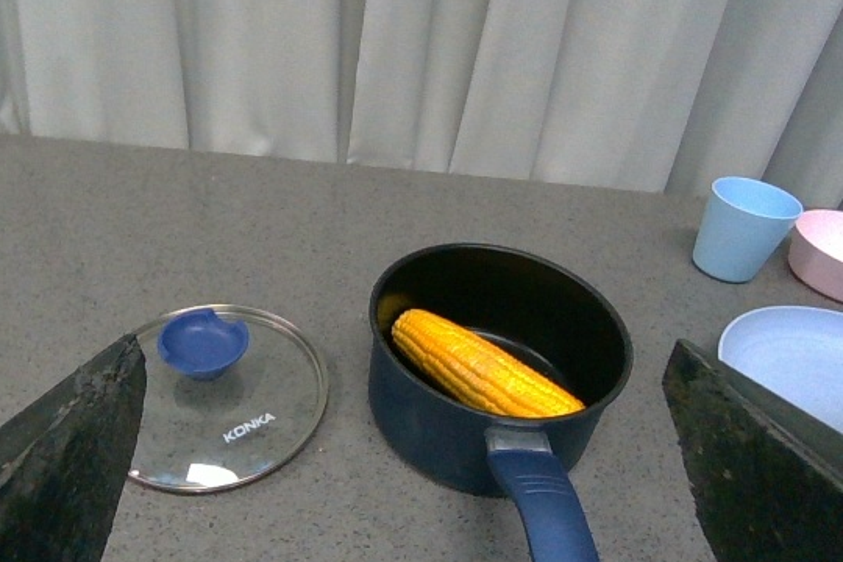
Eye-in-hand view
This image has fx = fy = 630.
**The distance from the gripper fingertips to the pot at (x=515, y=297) is what?**
0.397m

**The distance from the gripper fingertips to the corn is what?**
0.310m

